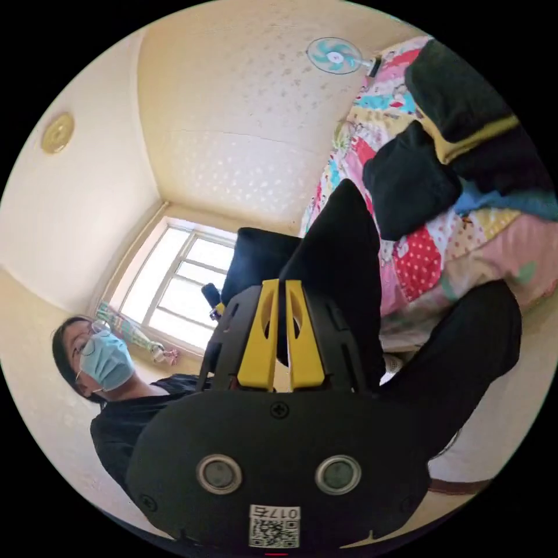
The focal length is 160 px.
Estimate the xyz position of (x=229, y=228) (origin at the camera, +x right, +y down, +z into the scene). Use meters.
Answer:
(-0.955, -1.047, 2.892)

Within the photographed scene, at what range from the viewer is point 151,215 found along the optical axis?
2.630 meters

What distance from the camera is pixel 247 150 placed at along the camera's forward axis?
5.720 feet

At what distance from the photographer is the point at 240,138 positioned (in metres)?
1.596

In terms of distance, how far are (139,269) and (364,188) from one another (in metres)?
3.642

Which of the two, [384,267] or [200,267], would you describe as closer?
[384,267]

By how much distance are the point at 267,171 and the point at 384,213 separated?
7.089ft

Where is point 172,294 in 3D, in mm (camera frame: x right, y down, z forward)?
(-1858, 188, 2454)

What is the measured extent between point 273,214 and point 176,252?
1.988 meters

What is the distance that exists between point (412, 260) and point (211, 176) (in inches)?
114.64

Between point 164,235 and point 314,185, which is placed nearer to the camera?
point 314,185

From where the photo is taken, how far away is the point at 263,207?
2.616 metres

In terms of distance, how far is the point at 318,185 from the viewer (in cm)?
186.7

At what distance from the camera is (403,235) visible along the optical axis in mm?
374

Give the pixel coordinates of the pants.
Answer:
(343,244)

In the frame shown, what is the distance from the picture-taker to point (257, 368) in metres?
0.062

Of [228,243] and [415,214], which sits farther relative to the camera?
[228,243]

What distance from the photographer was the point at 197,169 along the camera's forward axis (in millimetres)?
2100
